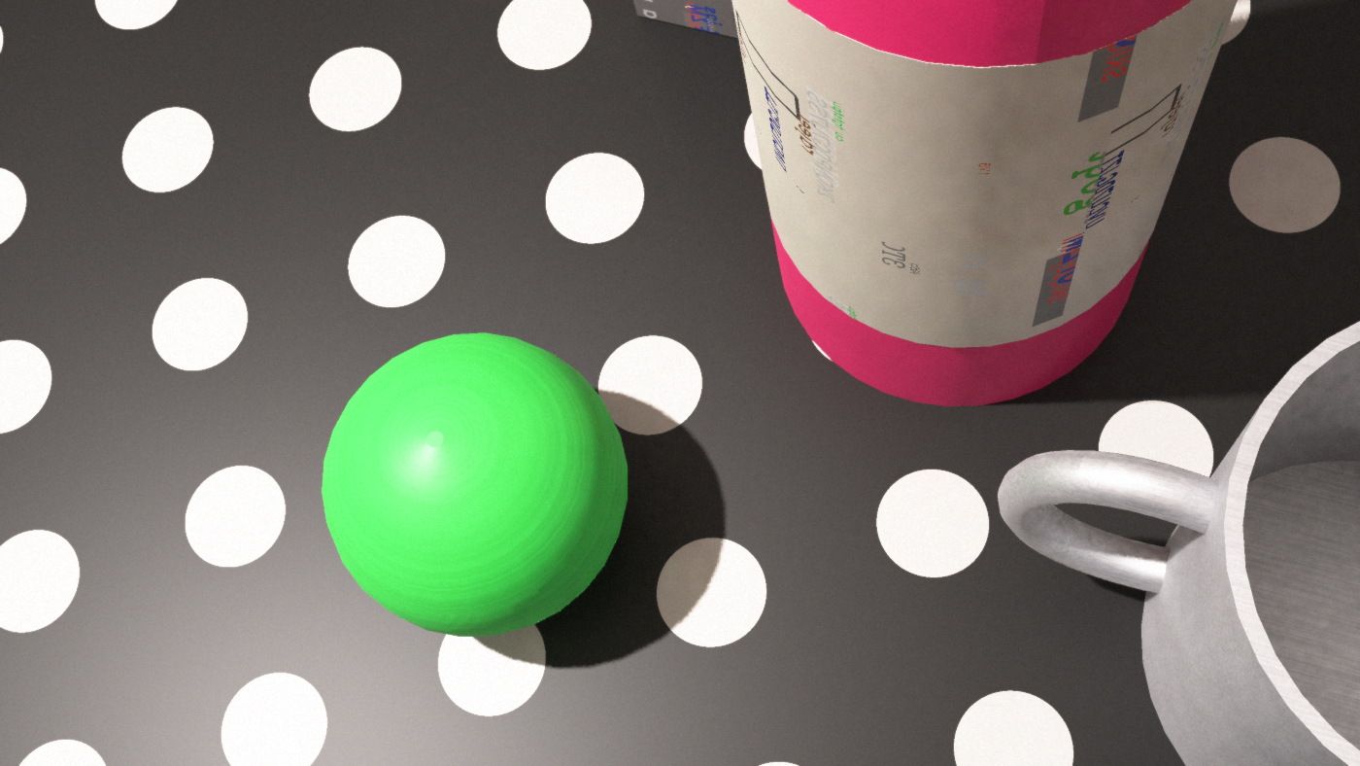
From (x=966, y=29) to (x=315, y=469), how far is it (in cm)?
22.5

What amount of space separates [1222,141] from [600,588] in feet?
0.62

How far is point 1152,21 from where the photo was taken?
8.75 inches

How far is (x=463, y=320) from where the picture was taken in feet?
1.29

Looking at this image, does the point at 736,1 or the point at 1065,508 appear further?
the point at 1065,508

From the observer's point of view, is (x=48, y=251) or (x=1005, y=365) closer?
(x=1005, y=365)

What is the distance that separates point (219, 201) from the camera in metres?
0.41

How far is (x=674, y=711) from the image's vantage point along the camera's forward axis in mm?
354

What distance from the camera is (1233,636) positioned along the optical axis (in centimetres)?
26.0

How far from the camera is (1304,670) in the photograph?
33.5 centimetres

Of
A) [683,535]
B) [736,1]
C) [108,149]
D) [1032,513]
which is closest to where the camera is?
[736,1]

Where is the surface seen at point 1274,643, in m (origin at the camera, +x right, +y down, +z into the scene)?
(0.129, 0.057, 0.338)

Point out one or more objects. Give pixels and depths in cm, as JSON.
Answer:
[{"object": "mug", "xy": [1204, 575], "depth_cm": 27.5}]

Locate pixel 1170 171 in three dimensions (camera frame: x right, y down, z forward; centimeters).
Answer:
(9.4, -4.0, 29.6)

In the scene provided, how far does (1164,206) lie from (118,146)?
0.909 feet

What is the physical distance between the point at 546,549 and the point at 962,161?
0.394 ft

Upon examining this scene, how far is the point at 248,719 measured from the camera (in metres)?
0.37

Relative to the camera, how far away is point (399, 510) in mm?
312
